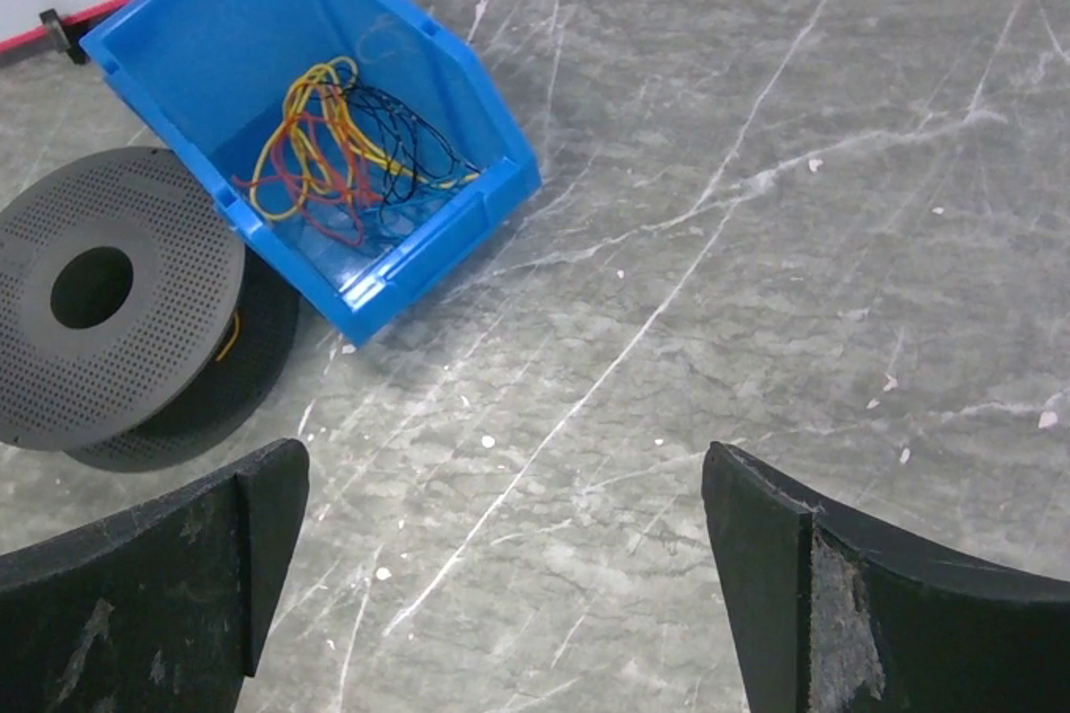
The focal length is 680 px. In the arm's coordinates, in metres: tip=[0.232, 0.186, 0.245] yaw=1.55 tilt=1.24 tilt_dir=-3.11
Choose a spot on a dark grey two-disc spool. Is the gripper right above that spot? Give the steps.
Dark grey two-disc spool: at (102, 278)
Spot straight below the gripper: (591, 564)
Gap right in the picture ≈ -0.302 m
Gap up in the picture ≈ 0.174 m
Picture right, in the arm's axes = (cos(yaw), sin(yaw)) = (cos(1.55), sin(1.55)) = (0.021, 1.000)
Picture up, in the arm's axes = (-sin(yaw), cos(yaw)) = (-1.000, 0.021)
Move = gap right × picture right + gap up × picture up = -0.302 × (0.021, 1.000) + 0.174 × (-1.000, 0.021) = (-0.180, -0.298) m
Target = tip + move = (0.232, 0.186) + (-0.180, -0.298) = (0.052, -0.112) m
Length of the move = √((-0.180)² + (-0.298)²) = 0.348 m
Lined up (within 0.02 m)? 0.348 ≥ 0.02, so no
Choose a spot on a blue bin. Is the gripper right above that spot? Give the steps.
Blue bin: at (205, 58)
Spot straight below the gripper: (591, 564)
Gap right in the picture ≈ -0.246 m
Gap up in the picture ≈ 0.326 m
Picture right, in the arm's axes = (cos(yaw), sin(yaw)) = (cos(1.55), sin(1.55)) = (0.021, 1.000)
Picture up, in the arm's axes = (-sin(yaw), cos(yaw)) = (-1.000, 0.021)
Move = gap right × picture right + gap up × picture up = -0.246 × (0.021, 1.000) + 0.326 × (-1.000, 0.021) = (-0.331, -0.239) m
Target = tip + move = (0.232, 0.186) + (-0.331, -0.239) = (-0.099, -0.053) m
Length of the move = √((-0.331)² + (-0.239)²) = 0.408 m
Lined up (within 0.02 m)? 0.408 ≥ 0.02, so no
